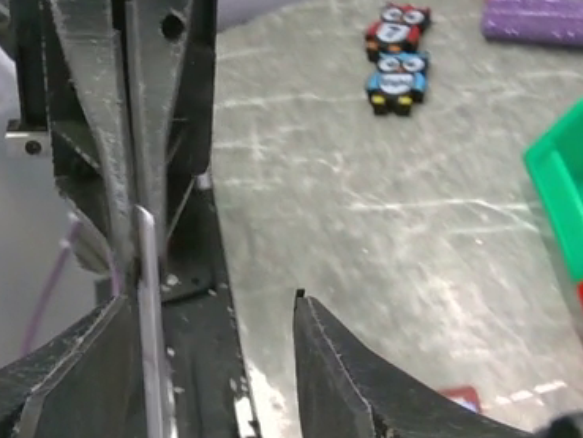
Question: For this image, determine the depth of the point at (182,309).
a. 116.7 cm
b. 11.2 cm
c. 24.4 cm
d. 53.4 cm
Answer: d. 53.4 cm

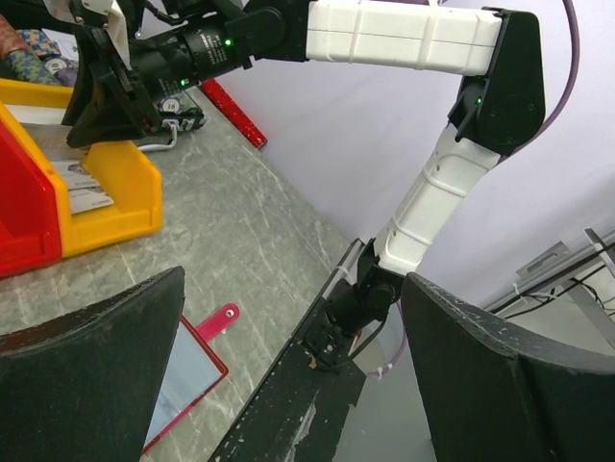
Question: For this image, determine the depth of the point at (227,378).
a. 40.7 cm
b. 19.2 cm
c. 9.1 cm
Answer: a. 40.7 cm

